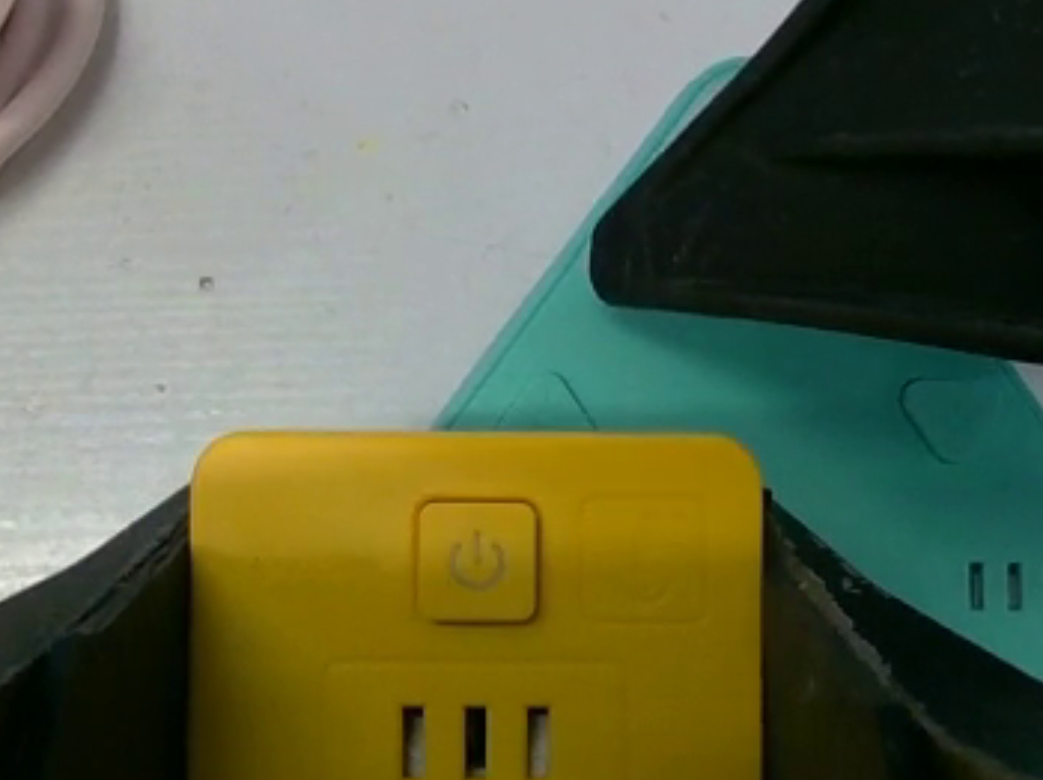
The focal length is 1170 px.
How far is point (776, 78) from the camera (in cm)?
15.5
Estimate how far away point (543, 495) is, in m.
0.12
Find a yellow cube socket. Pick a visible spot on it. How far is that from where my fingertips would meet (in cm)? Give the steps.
Where the fingertips would meet: pixel (494, 512), depth ≈ 14.9 cm
Yellow cube socket: pixel (475, 751), depth ≈ 11.5 cm
Forward = object depth - fingertip depth = 11.5 - 14.9 = -3.4 cm
Right of the fingertips ≈ -0.1 cm
Down from the fingertips ≈ 2.0 cm
Total distance = sqrt(forward^2 + right^2 + down^2) = sqrt((-3.4)^2 + (-0.1)^2 + 2.0^2) = 3.9 cm
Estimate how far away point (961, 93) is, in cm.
13.9
